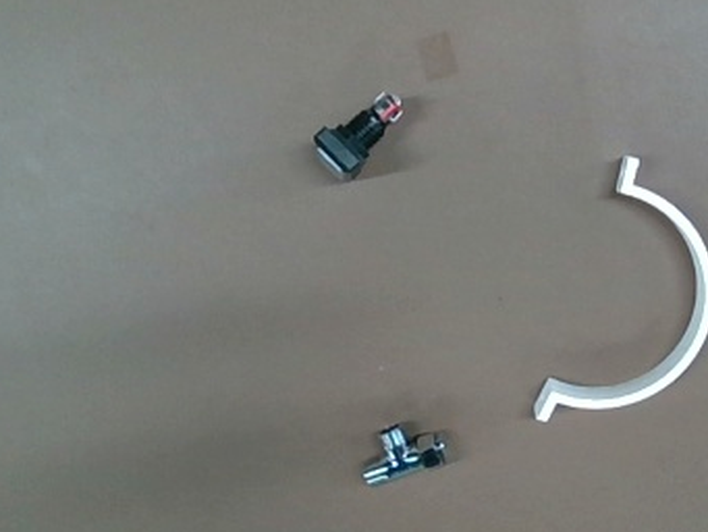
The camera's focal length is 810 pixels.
Input: Please tell me the depth of point (567, 250) as seen from the camera. I need it in centimeters. Digits only.
Output: 55.1
Input: Point (518, 499) — depth (centimeters)? Digits only.
Output: 58.2
Input: Tell me the distance from the camera to point (538, 483). I need it in centimeters. Digits only.
Output: 57.8
Input: I want to know how far point (540, 221) is from the camera. I need it in centimeters. Digits only.
Output: 55.1
